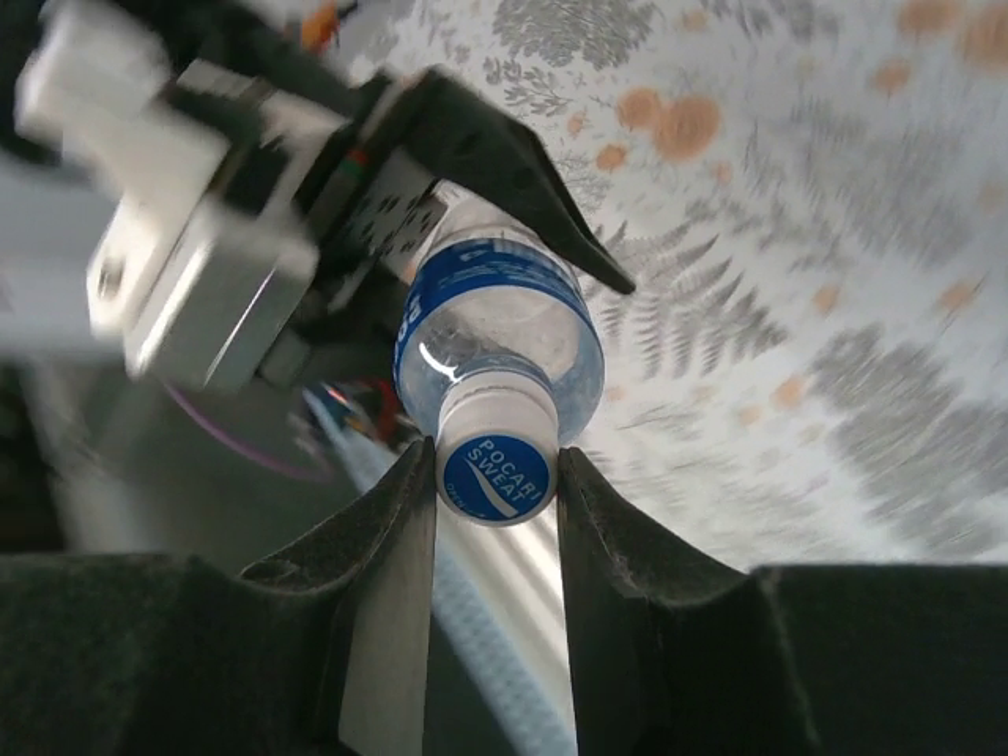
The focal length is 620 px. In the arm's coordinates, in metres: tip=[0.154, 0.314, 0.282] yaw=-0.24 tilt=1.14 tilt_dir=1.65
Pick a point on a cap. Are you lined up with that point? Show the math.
Cap: pixel (498, 429)
Going straight down, the gripper lands at: (760, 471)
Offset right in the picture ≈ 0.004 m
Offset up in the picture ≈ 0.006 m
Picture right, in the arm's axes = (cos(yaw), sin(yaw)) = (cos(-0.24), sin(-0.24)) = (0.971, -0.238)
Picture up, in the arm's axes = (-sin(yaw), cos(yaw)) = (0.238, 0.971)
Move = offset right · picture right + offset up · picture up = 0.004 · (0.971, -0.238) + 0.006 · (0.238, 0.971) = (0.005, 0.005) m
New position = tip + move = (0.154, 0.314) + (0.005, 0.005) = (0.159, 0.319) m
Distance to move = √(0.005² + 0.005²) = 0.007 m
Lined up (within 0.02 m)? 0.007 < 0.02, so yes
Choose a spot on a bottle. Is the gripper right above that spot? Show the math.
Bottle: pixel (498, 350)
Going straight down, the gripper lands at: (760, 471)
Offset right in the picture ≈ -0.017 m
Offset up in the picture ≈ 0.032 m
Picture right, in the arm's axes = (cos(yaw), sin(yaw)) = (cos(-0.24), sin(-0.24)) = (0.971, -0.238)
Picture up, in the arm's axes = (-sin(yaw), cos(yaw)) = (0.238, 0.971)
Move = offset right · picture right + offset up · picture up = -0.017 · (0.971, -0.238) + 0.032 · (0.238, 0.971) = (-0.009, 0.035) m
New position = tip + move = (0.154, 0.314) + (-0.009, 0.035) = (0.145, 0.349) m
Distance to move = √((-0.009)² + 0.035²) = 0.036 m
Lined up (within 0.02 m)? 0.036 ≥ 0.02, so no
